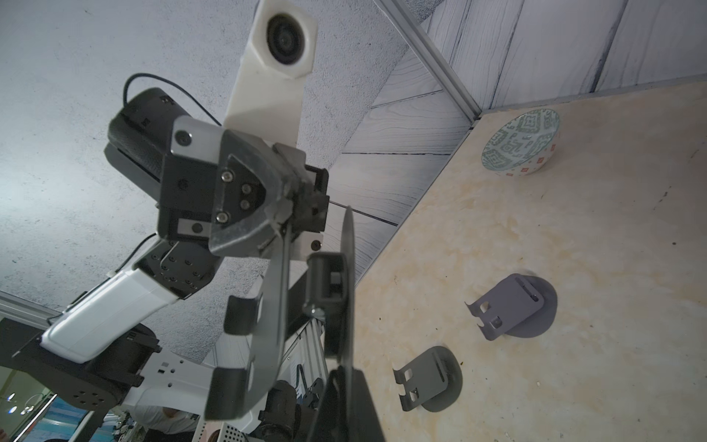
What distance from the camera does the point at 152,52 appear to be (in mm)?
479

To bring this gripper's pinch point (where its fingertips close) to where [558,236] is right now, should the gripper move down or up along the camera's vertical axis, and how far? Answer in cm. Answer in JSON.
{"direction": "up", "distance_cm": 4.9}

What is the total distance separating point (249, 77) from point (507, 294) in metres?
0.355

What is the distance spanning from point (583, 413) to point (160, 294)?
43.4cm

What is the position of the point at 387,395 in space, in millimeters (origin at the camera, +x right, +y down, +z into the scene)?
(65, 244, 404)

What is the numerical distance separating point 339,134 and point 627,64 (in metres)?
0.494

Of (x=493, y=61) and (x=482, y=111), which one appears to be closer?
(x=493, y=61)

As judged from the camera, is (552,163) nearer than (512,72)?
Yes

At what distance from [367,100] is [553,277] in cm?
50.8

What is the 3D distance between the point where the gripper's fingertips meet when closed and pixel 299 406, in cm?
46.2

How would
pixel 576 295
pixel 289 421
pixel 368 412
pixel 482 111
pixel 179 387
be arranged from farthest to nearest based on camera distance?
pixel 482 111 → pixel 289 421 → pixel 179 387 → pixel 576 295 → pixel 368 412

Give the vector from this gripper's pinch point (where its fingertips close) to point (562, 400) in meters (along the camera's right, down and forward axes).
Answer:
(0.216, 0.104, 0.153)

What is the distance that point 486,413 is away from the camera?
291mm

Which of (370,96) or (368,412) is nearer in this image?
(368,412)

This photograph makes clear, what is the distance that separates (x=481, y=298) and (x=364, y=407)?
0.330 meters

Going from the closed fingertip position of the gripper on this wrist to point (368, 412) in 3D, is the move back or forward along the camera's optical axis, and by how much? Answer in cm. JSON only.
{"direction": "back", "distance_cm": 2.6}

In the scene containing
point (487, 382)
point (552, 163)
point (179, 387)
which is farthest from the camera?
point (552, 163)

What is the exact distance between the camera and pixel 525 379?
280 millimetres

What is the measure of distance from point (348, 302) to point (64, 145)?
704 mm

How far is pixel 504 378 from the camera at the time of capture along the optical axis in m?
0.295

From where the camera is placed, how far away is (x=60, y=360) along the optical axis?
29.0 centimetres

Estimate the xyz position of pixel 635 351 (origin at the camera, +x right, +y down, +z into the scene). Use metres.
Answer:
(0.266, 0.099, 0.228)

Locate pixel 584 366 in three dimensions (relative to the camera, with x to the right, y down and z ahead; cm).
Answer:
(23.8, 12.3, 24.9)

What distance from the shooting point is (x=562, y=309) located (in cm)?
28.4

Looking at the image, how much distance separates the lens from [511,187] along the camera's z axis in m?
0.416

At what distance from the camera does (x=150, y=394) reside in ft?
1.103

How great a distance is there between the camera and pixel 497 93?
0.565 m
